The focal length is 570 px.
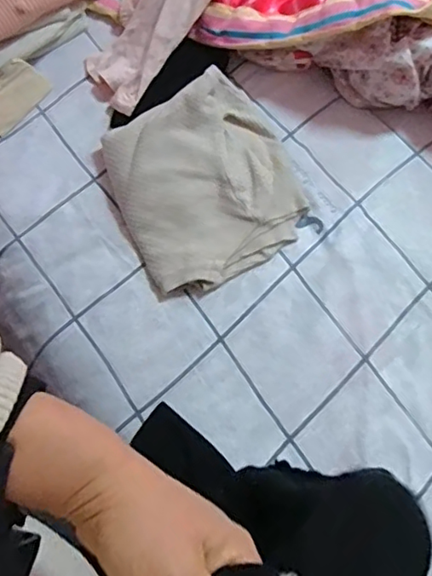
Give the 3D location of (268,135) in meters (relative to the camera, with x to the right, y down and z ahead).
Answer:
(0.083, -0.239, 0.856)

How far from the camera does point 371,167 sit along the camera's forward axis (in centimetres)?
88.8

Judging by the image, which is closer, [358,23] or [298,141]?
[358,23]

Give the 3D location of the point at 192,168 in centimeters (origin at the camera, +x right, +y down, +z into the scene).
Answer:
(-3.4, -17.8, 81.4)

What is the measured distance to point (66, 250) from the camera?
2.772 ft

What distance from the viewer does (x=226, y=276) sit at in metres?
0.822

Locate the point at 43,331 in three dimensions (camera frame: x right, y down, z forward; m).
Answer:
(-0.247, 0.056, 0.831)

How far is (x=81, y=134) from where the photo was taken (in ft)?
2.864

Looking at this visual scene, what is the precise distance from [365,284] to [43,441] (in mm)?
622

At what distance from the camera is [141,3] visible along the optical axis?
85.0 centimetres

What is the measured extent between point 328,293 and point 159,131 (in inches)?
13.39

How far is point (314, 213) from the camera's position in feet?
2.816

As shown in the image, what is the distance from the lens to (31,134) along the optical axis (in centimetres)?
87.1

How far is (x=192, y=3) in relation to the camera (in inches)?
32.33

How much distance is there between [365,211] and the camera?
33.96 inches

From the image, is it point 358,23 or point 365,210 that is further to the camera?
point 365,210

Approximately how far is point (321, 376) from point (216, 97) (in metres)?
0.427

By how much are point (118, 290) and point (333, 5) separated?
522 mm

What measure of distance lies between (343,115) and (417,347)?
15.11 inches

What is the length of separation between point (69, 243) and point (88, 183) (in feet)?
0.315
